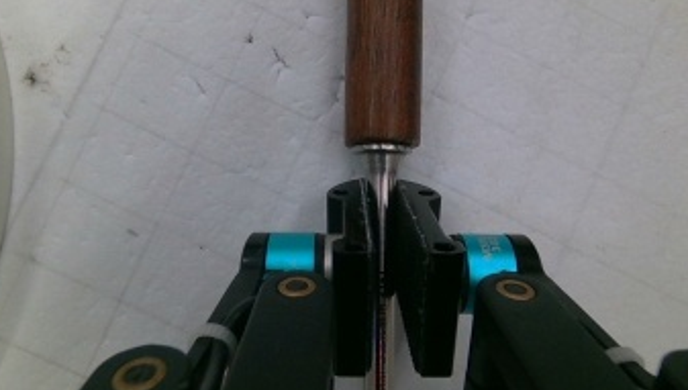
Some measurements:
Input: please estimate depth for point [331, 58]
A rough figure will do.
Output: 11 centimetres or so.
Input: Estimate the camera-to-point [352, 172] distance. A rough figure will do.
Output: Its depth is about 11 centimetres.
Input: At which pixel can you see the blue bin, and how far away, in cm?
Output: No blue bin in view, so I can't say.
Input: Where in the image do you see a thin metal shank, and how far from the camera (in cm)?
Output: [378, 182], 9 centimetres
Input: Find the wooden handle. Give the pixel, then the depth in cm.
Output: [384, 43], 9 centimetres
